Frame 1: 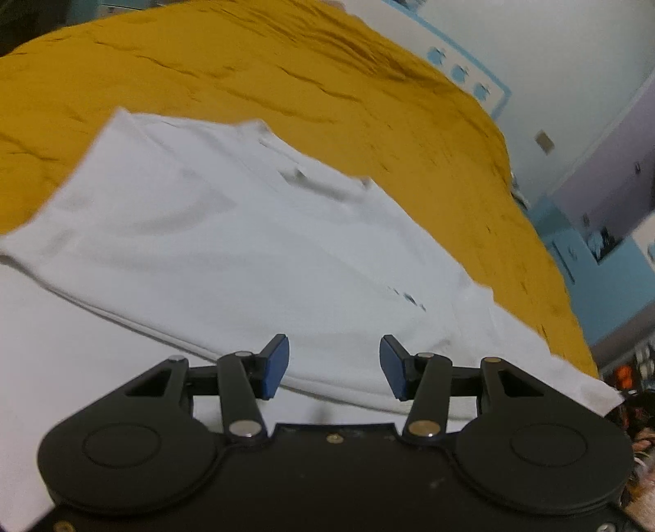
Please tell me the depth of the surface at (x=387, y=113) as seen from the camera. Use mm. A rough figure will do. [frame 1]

621 millimetres

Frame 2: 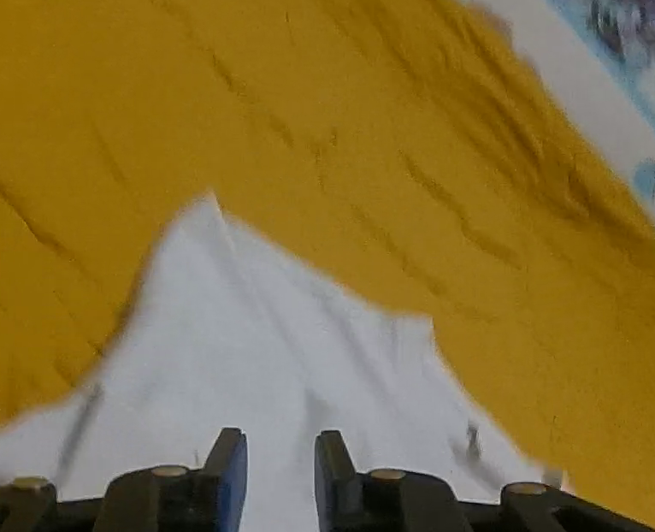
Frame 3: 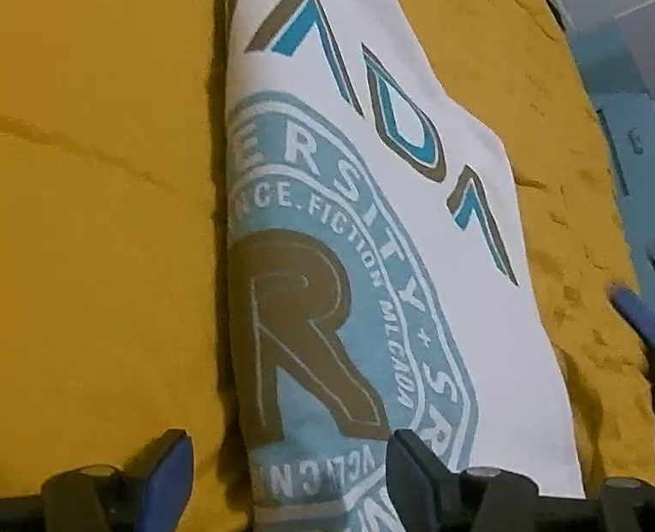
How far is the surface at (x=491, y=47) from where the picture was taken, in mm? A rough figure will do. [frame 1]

1181 millimetres

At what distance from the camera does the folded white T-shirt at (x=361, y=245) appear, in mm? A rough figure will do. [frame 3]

238 millimetres

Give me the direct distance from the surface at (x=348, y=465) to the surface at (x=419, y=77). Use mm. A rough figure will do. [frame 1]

1362 millimetres

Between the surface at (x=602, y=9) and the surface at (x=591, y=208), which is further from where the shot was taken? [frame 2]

The surface at (x=602, y=9)

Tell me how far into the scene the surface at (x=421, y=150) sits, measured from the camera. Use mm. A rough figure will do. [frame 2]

847 millimetres

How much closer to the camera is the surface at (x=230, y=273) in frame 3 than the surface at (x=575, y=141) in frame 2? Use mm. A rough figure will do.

1147 millimetres

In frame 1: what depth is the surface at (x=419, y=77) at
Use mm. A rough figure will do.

1069 millimetres

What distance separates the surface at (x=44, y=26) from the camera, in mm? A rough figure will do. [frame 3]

194 millimetres

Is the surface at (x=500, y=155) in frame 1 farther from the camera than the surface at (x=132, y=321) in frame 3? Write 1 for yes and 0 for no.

1

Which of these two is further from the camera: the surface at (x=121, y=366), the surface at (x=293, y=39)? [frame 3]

The surface at (x=293, y=39)

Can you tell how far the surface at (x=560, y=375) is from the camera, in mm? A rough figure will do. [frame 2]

666 millimetres

